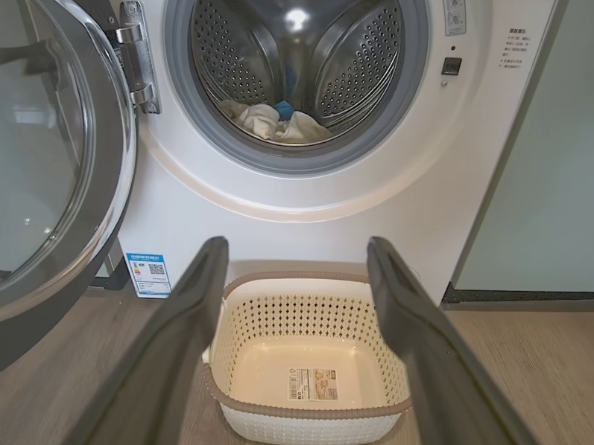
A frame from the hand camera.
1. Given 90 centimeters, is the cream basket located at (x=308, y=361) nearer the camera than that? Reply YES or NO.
YES.
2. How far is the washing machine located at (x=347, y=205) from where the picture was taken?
57 centimeters.
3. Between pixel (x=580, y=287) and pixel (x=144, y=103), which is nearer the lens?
Pixel (x=144, y=103).
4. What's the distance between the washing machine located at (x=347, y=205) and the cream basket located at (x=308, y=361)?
27 centimeters.
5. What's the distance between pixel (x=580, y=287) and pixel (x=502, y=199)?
29 centimeters.
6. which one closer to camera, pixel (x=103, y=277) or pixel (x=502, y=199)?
Pixel (x=502, y=199).
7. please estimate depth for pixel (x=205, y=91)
49 centimeters.
